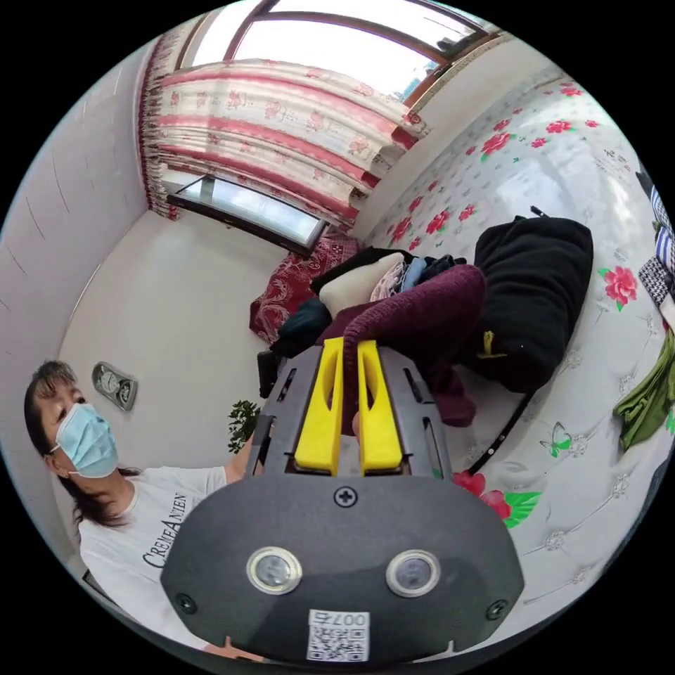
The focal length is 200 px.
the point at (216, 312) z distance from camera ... 158 centimetres.
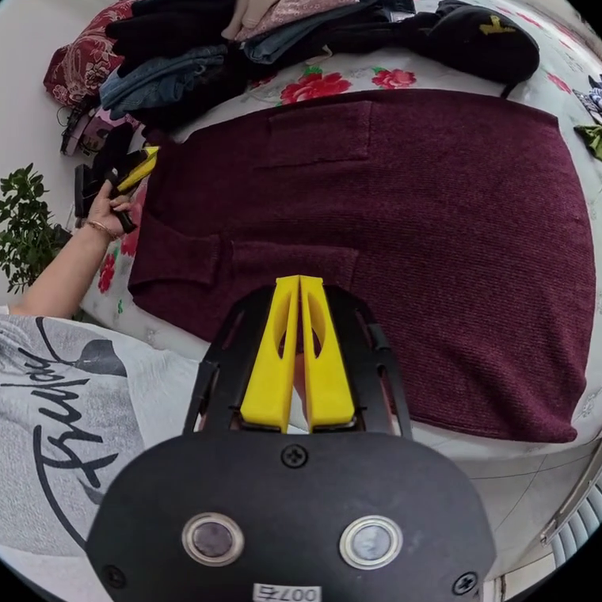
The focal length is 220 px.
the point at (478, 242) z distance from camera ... 20 centimetres.
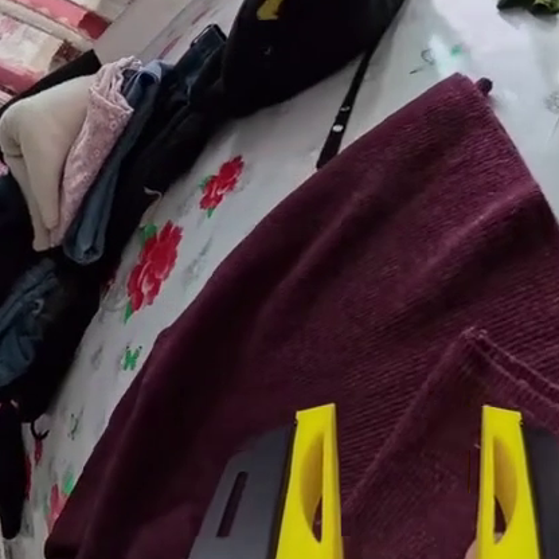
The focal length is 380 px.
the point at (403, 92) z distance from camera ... 35 centimetres.
